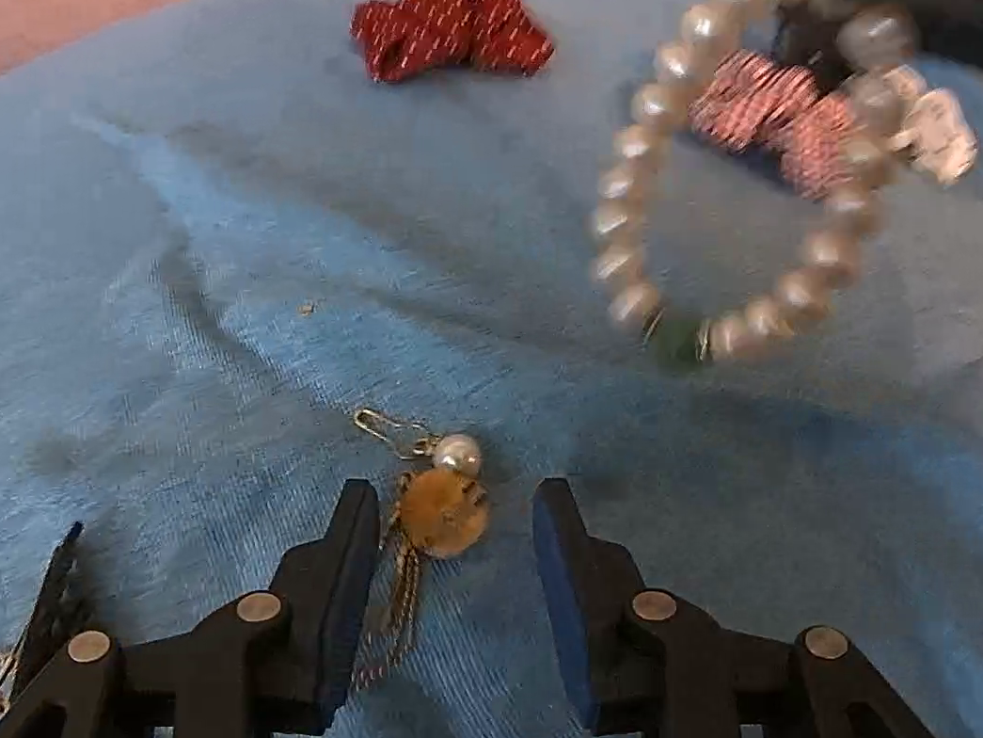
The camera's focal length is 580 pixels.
1. In the real world, how wide is the gold round pendant? Reply in plain English.
About 0.8 inches across.
2. Which lies at the greater depth: the gold round pendant or the blue sheet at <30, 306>? Reply in plain English.
the blue sheet
3. If you measured straight from the blue sheet at <30, 306> to the gold round pendant at <443, 509> with a ruler, what would you get? Reply in plain English.
About 6.5 inches, straight-line.
